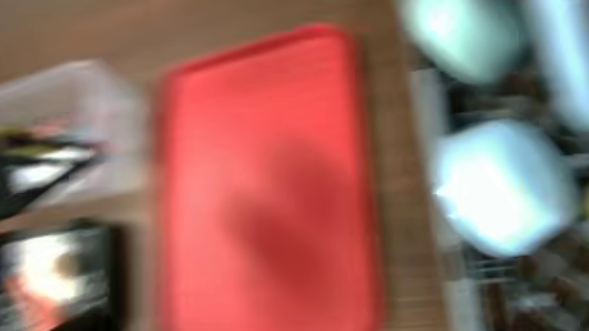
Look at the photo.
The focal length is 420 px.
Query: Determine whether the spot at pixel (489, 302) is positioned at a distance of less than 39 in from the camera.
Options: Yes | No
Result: Yes
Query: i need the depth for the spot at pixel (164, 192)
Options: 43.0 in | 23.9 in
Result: 23.9 in
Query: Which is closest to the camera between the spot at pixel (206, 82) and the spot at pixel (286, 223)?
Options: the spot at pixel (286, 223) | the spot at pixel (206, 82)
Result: the spot at pixel (286, 223)
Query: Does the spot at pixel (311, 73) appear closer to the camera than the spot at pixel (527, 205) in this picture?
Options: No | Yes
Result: No
